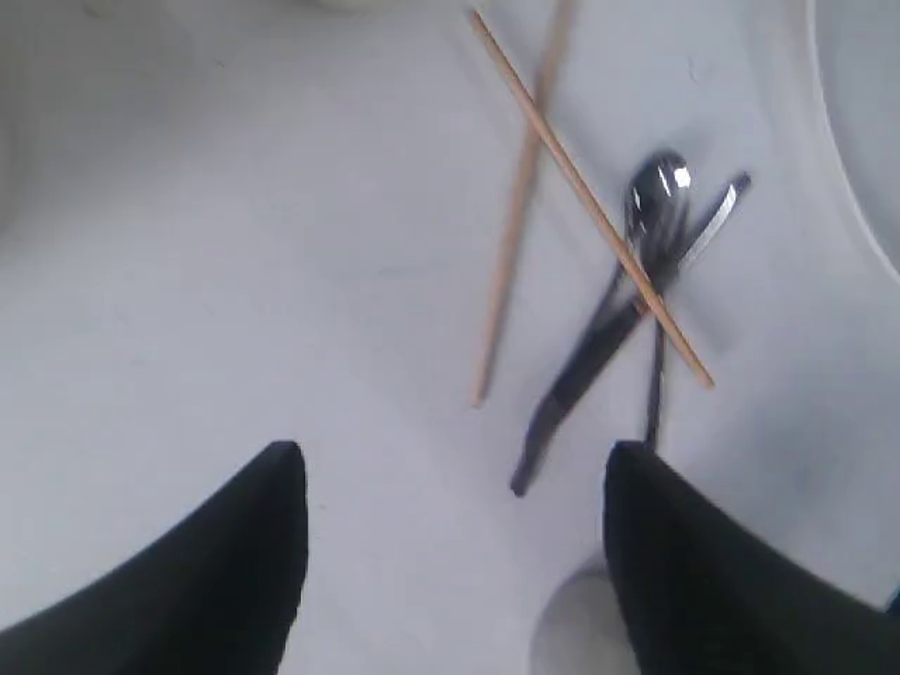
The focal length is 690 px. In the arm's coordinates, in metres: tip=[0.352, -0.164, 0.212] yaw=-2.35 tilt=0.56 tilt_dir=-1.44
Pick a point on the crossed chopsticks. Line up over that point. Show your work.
Crossed chopsticks: at (592, 213)
Going straight down, the gripper lands at: (288, 411)
Error right in the picture ~ 0.154 m
Error up in the picture ~ 0.100 m
Picture right, in the arm's axes = (cos(yaw), sin(yaw)) = (cos(-2.35), sin(-2.35)) = (-0.703, -0.711)
Picture up, in the arm's axes = (-sin(yaw), cos(yaw)) = (0.711, -0.703)
Move = error right * picture right + error up * picture up = 0.154 * (-0.703, -0.711) + 0.100 * (0.711, -0.703) = (-0.037, -0.180) m
New position = tip + move = (0.352, -0.164) + (-0.037, -0.180) = (0.315, -0.344) m
Distance to move = sqrt((-0.037)**2 + (-0.180)**2) = 0.184 m
Lined up before the move (within 0.02 m)? 0.184 >= 0.02, so no
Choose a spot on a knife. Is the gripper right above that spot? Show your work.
Knife: at (577, 378)
Going straight down, the gripper lands at: (288, 411)
Error right in the picture ~ 0.144 m
Error up in the picture ~ 0.014 m
Picture right, in the arm's axes = (cos(yaw), sin(yaw)) = (cos(-2.35), sin(-2.35)) = (-0.703, -0.711)
Picture up, in the arm's axes = (-sin(yaw), cos(yaw)) = (0.711, -0.703)
Move = error right * picture right + error up * picture up = 0.144 * (-0.703, -0.711) + 0.014 * (0.711, -0.703) = (-0.091, -0.112) m
New position = tip + move = (0.352, -0.164) + (-0.091, -0.112) = (0.261, -0.276) m
Distance to move = sqrt((-0.091)**2 + (-0.112)**2) = 0.144 m
Lined up (within 0.02 m)? 0.144 >= 0.02, so no
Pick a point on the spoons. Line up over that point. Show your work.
Spoons: at (654, 186)
Going straight down, the gripper lands at: (288, 411)
Error right in the picture ~ 0.190 m
Error up in the picture ~ 0.118 m
Picture right, in the arm's axes = (cos(yaw), sin(yaw)) = (cos(-2.35), sin(-2.35)) = (-0.703, -0.711)
Picture up, in the arm's axes = (-sin(yaw), cos(yaw)) = (0.711, -0.703)
Move = error right * picture right + error up * picture up = 0.190 * (-0.703, -0.711) + 0.118 * (0.711, -0.703) = (-0.050, -0.218) m
New position = tip + move = (0.352, -0.164) + (-0.050, -0.218) = (0.302, -0.382) m
Distance to move = sqrt((-0.050)**2 + (-0.218)**2) = 0.224 m
Lined up before the move (within 0.02 m)? 0.224 >= 0.02, so no
